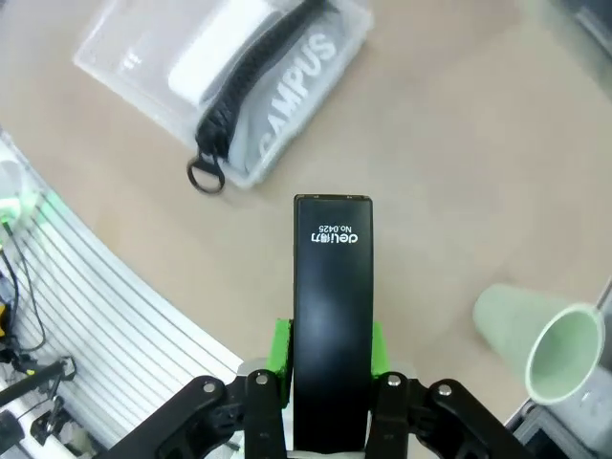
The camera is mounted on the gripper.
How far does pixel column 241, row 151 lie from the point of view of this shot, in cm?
Close to 29.6 cm.
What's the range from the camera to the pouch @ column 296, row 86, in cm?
Looks like 32.1 cm.
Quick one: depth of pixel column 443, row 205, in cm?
36.8 cm, roughly.
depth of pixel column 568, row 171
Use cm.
It's about 34.9 cm away.
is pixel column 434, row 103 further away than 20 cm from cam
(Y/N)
Y.
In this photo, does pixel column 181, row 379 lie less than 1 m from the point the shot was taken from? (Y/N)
Y.
